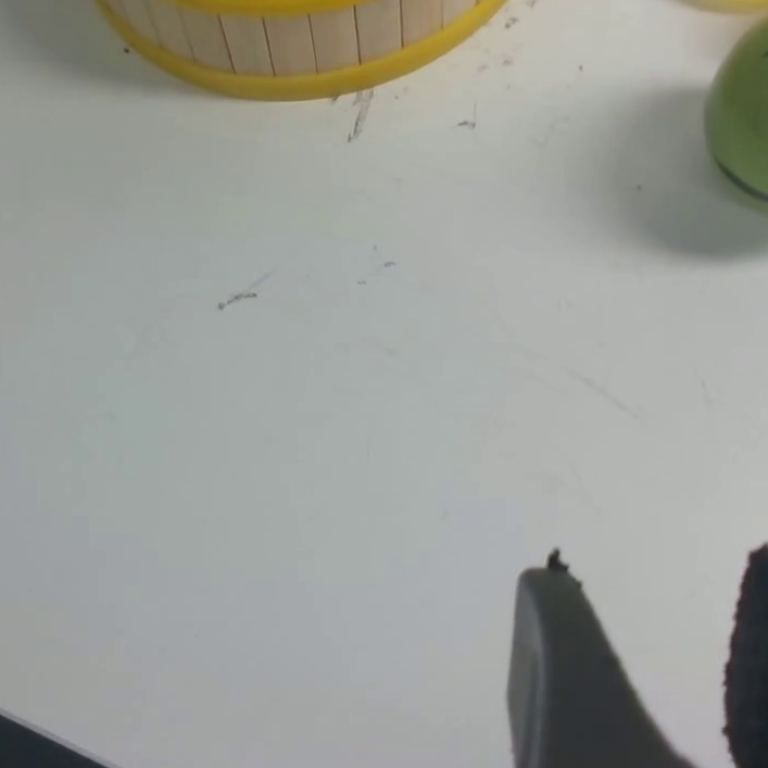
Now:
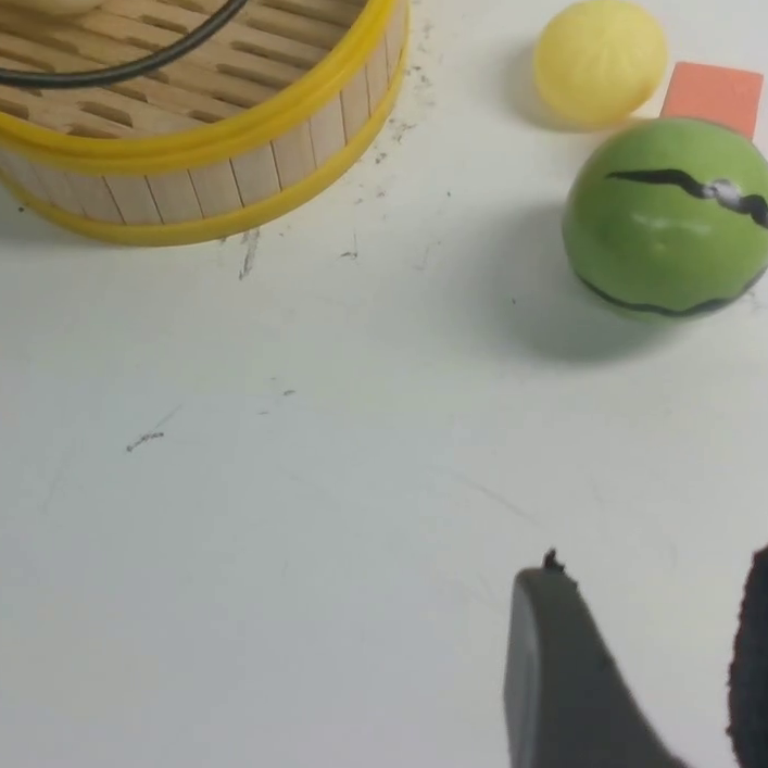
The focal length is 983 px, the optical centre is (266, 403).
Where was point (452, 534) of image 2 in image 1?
[546, 423]
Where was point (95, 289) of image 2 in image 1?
[197, 140]
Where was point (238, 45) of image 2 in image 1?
out of view
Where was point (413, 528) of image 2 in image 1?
[505, 413]
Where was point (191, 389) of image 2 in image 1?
[288, 252]
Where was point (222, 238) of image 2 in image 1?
[334, 96]
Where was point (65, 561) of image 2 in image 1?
[149, 412]
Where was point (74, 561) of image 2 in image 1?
[157, 412]
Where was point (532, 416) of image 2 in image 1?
[645, 310]
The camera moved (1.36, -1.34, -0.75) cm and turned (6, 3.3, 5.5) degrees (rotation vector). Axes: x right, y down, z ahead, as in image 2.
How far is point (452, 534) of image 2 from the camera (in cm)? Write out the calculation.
Match in image 1: (546, 423)
Lens distortion: small
Corrected for the turn = (546, 423) rotated by (-6, -3.3, -5.5) degrees = (493, 501)
Shift in x = 493 - 452 = 41 px
Pixels from centre = 493 - 266 = 227 px
Depth = (focal length * move right - pixels from centre * move ahead) / shift = (983 * 1.36 - 227 * (-0.75)) / 41 = (1336.88 - (-170.25)) / 41 = 1507.13 / 41 = 36.8 cm
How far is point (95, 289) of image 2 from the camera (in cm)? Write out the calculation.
Match in image 1: (197, 140)
Lens distortion: small
Corrected for the turn = (197, 140) rotated by (-6, -3.3, -5.5) degrees = (122, 257)
Shift in y = 257 - 289 = -32 px
Pixels from centre = 257 - 403 = -146 px
Depth = (focal length * move down - pixels from centre * move ahead) / shift = (983 * (-1.34) - (-146) * (-0.75)) / (-32) = (-1317.22 - 109.5) / (-32) = -1426.72 / (-32) = 44.6 cm
